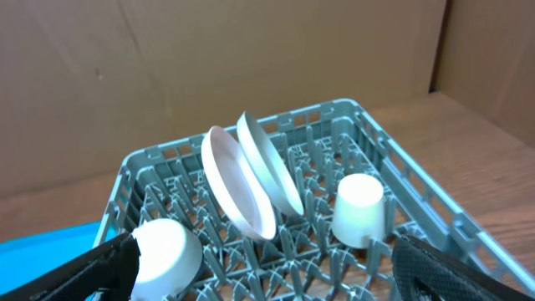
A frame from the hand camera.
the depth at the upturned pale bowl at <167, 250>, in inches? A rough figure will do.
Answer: 14 inches
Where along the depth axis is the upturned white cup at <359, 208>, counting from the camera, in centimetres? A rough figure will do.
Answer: 35 centimetres
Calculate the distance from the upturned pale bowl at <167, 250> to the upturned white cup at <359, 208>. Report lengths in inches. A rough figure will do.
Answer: 10 inches
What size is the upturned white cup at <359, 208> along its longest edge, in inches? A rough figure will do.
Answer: 4 inches
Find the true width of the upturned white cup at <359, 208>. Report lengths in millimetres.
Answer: 66 millimetres
